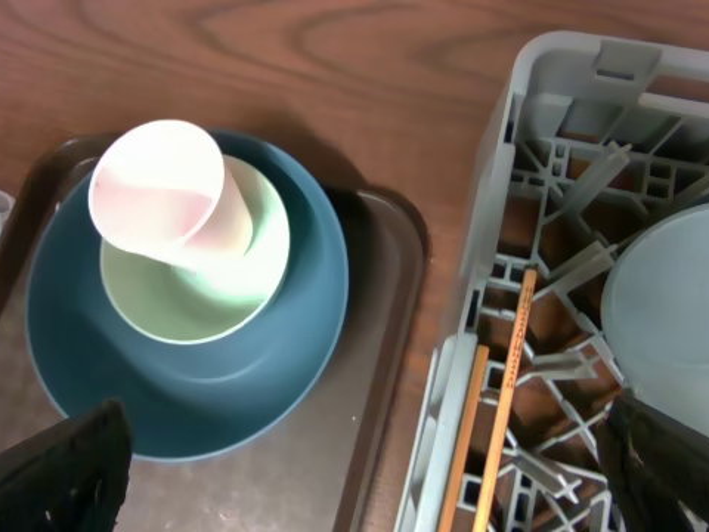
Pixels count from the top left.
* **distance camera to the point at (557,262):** 30.4 centimeters
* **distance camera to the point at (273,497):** 29.8 centimeters
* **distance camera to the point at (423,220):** 33.1 centimeters
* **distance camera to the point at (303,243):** 32.1 centimeters
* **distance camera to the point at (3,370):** 33.6 centimeters
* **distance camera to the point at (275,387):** 29.5 centimeters
